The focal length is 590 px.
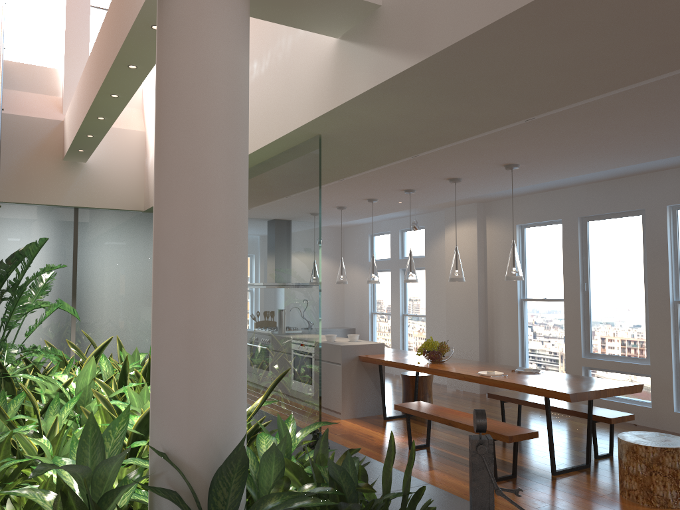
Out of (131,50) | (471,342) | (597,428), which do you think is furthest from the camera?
(471,342)

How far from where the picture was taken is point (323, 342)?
7.06 metres

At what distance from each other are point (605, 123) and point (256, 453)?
295 cm

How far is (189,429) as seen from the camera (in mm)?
1892

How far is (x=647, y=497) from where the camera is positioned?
3.97 m

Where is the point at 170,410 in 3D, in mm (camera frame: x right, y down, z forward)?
(-546, 503, 1903)

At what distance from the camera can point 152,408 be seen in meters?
1.96

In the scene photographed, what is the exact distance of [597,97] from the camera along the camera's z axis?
2.73m

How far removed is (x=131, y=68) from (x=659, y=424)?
6029 mm

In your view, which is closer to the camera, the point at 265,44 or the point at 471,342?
the point at 265,44

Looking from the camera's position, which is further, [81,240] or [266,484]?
[81,240]

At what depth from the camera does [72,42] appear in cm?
580

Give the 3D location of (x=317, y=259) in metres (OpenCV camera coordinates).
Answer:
(-0.11, 0.02, 3.04)

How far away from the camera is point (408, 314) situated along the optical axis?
10045 mm

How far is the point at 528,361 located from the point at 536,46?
6.43m

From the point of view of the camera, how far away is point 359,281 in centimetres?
1129

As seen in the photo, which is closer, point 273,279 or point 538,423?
point 273,279

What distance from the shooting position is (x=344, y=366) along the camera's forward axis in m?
6.70

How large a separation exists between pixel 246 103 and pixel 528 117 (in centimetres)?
141

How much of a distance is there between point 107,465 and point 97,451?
6.6 inches

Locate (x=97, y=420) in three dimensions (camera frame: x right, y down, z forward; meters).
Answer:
(-1.38, 0.94, 3.35)

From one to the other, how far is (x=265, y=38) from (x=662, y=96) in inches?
88.3

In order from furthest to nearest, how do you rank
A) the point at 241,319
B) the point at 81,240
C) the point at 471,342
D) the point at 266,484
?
the point at 471,342, the point at 81,240, the point at 266,484, the point at 241,319
